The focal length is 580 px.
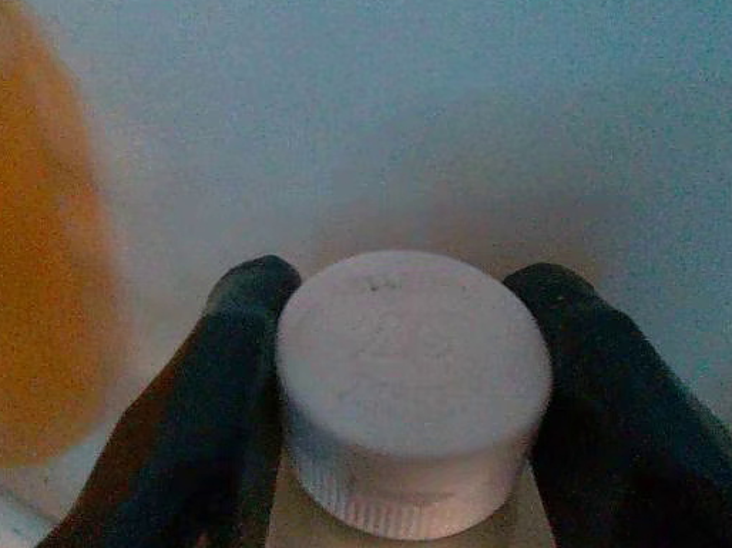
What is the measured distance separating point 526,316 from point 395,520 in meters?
0.031

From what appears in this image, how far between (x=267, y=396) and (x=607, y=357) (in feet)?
0.133

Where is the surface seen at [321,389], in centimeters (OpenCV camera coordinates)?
(-0.6, 1.4, 6.9)

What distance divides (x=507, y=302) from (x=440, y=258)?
0.042 feet

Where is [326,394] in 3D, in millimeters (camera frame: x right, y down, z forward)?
(-5, 14, 69)

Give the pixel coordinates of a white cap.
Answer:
(405, 350)

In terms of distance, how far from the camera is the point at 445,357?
0.236ft

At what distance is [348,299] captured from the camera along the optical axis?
0.261 feet

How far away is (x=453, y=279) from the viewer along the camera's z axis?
0.083 m

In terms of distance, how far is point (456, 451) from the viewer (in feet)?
0.212

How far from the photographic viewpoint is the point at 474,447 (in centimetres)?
6.5

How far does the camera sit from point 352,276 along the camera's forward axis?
8.4cm

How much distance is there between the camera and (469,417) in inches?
2.63

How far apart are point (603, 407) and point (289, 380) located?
36 mm

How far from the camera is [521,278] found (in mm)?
89
